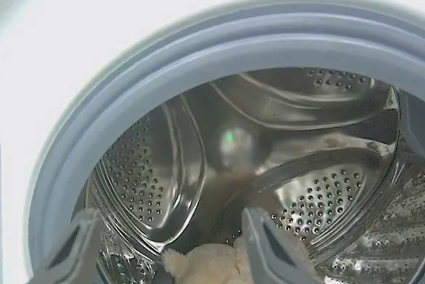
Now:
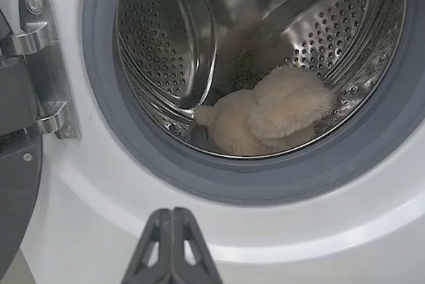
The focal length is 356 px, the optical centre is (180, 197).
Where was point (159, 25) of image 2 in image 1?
[145, 153]
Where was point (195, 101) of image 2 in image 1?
[168, 235]
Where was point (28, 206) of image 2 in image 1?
out of view
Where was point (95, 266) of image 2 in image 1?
out of view
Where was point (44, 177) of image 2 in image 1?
out of view
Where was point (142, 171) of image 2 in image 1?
out of view
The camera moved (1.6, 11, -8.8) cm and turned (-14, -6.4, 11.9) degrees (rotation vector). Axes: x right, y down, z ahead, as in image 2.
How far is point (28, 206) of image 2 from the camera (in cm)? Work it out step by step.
Match in image 1: out of view, so can't triangulate
Depth by eye ≈ 35.2 cm
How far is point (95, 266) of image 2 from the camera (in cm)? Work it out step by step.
Match in image 1: out of view, so can't triangulate
Depth by eye ≈ 49.1 cm
